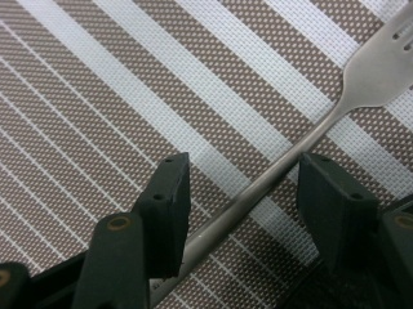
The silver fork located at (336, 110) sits 4 inches from the camera.
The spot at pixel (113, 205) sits 5 inches from the camera.
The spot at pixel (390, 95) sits 4 inches from the camera.
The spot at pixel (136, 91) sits 5 inches from the camera.
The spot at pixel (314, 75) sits 4 inches from the camera.
